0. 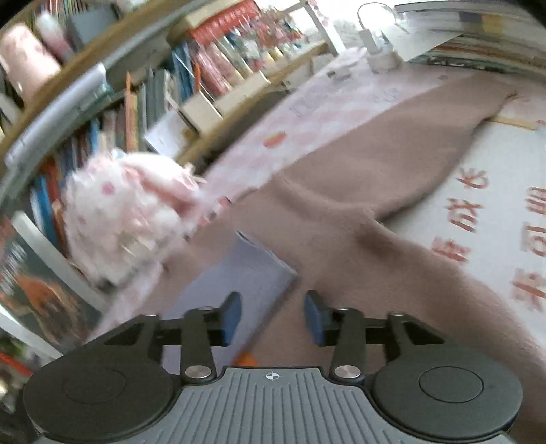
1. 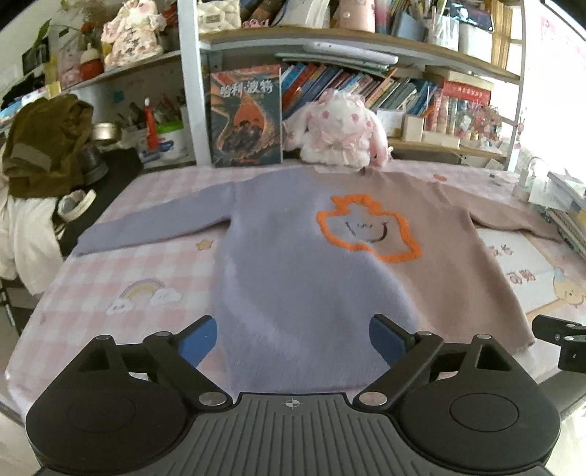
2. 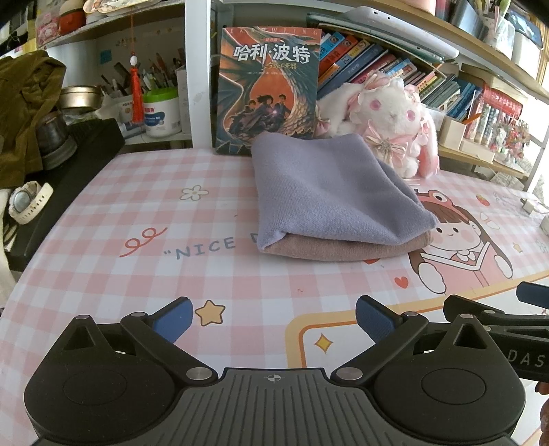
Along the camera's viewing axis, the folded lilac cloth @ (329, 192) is ten inches out.
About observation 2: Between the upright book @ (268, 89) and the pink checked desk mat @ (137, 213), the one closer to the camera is the pink checked desk mat.
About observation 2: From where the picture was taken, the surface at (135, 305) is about eight inches away.
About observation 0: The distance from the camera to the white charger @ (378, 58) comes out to twelve inches.
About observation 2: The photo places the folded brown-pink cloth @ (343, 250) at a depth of ten inches.
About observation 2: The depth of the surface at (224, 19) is nineteen inches.
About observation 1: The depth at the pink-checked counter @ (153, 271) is thirteen inches.
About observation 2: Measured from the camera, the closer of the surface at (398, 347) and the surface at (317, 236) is the surface at (398, 347).
